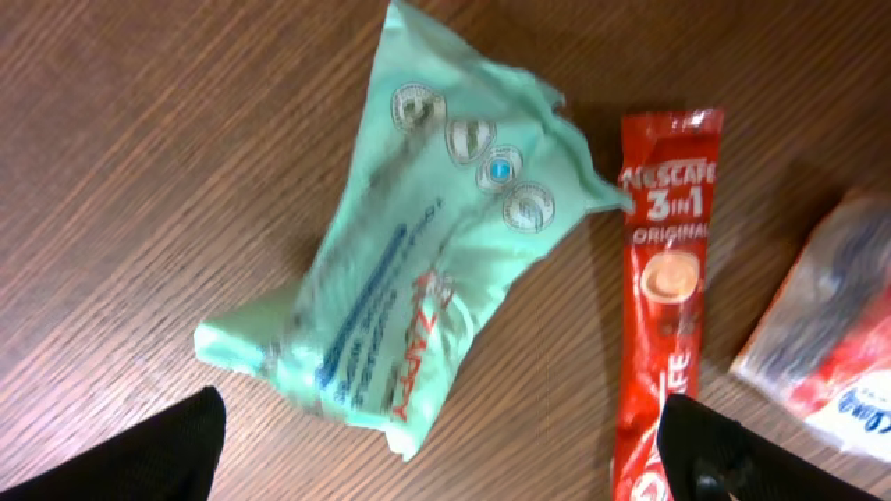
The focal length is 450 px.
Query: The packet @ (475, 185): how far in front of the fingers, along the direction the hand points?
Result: 0.050 meters or so.
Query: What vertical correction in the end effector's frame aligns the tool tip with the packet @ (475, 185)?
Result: It's 0.035 meters up.
